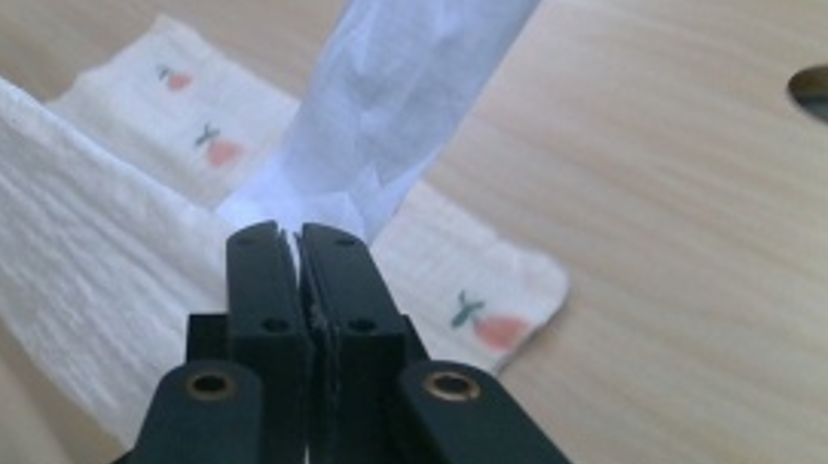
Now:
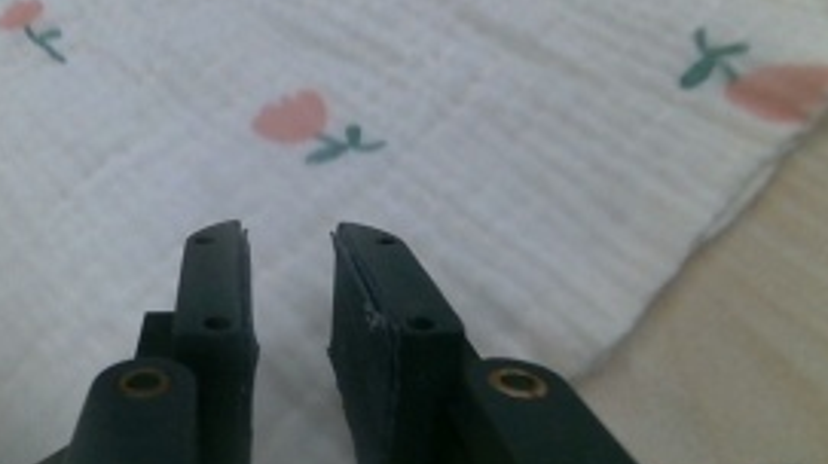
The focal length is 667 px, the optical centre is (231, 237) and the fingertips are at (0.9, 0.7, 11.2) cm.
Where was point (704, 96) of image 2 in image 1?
[462, 333]
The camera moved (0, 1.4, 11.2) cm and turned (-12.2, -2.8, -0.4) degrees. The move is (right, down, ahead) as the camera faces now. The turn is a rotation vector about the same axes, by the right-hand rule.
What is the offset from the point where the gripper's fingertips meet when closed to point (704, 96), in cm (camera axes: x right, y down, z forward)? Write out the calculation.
Same point in image 1: (462, 333)
Lens distortion: small
With the camera's turn undone = (462, 333) rotated by (12.2, 2.8, 0.4) degrees = (497, 192)
Shift in x = 497 - 704 = -207 px
Pixels from centre = 497 - 231 = 266 px
Depth = (focal length * move right - pixels from centre * move ahead) / shift = (667 * 0 - 266 * 11.2) / (-207) = (0 - 2979.2) / (-207) = -2979.2 / (-207) = 14.4 cm
Right of the camera = (x - centre x) * depth / focal length = (704 - 231) * 14.4 / 667 = 10.2 cm
Down from the camera = (y - centre y) * depth / focal length = (96 - 237) * 14.4 / 667 = -3.0 cm
From the fingertips = (right, down, depth) - fingertips = (10.2, -3.0, 14.4) - (0.9, 0.7, 11.2) = (9.3, -3.7, 3.2) cm
Is that point where the fingertips would close? no
